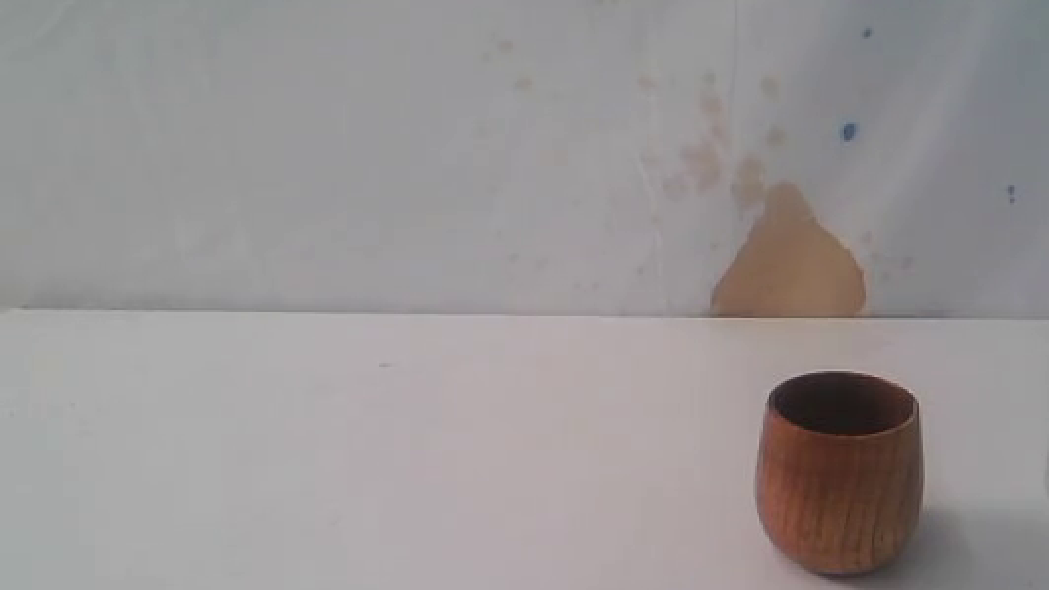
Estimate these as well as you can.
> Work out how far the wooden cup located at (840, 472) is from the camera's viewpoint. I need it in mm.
414
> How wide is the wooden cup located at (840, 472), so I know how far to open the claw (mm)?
74
